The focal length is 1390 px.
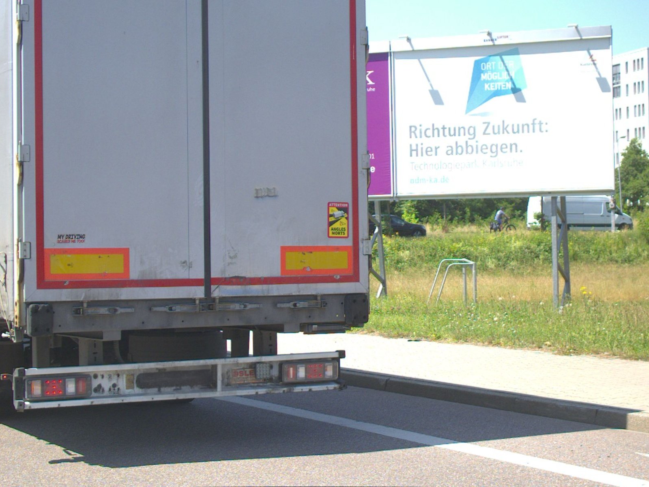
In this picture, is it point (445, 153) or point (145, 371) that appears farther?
point (445, 153)

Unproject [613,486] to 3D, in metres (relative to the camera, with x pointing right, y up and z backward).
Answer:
(1.69, -1.40, -8.13)

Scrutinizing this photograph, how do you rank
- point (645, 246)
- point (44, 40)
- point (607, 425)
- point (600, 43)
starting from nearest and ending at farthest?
point (44, 40) → point (607, 425) → point (600, 43) → point (645, 246)

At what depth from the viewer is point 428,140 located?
35.6 meters

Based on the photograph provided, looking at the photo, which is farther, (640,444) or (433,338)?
(433,338)

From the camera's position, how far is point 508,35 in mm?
34698

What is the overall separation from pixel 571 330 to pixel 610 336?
655mm

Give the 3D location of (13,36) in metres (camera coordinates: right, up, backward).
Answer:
(-1.99, 1.31, -8.84)

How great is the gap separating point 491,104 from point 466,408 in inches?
937

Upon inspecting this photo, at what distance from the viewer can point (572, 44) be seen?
3418 cm

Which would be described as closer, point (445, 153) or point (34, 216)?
point (34, 216)

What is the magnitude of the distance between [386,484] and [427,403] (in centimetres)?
393

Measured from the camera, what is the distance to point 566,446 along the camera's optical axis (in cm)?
955

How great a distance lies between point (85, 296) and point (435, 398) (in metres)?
5.06

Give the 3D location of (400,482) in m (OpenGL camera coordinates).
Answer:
(0.47, -1.46, -8.57)

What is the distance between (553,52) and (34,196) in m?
27.4

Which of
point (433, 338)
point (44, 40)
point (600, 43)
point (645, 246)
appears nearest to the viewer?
point (44, 40)

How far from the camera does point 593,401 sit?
11.3 meters

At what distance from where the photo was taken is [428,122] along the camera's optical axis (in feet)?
117

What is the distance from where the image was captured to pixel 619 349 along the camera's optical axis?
14373 mm

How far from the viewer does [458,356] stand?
15.3 metres

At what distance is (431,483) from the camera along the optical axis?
8733mm

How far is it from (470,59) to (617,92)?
381cm
